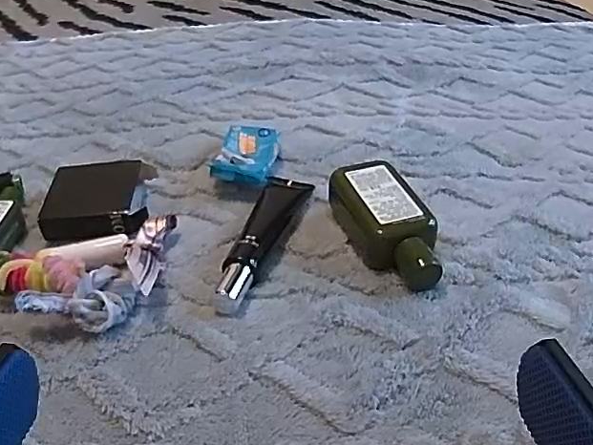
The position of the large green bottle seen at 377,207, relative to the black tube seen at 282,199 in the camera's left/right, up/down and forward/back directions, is 6.0 cm to the right, 0.4 cm down and 5.4 cm back.
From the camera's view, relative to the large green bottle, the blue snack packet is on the left.
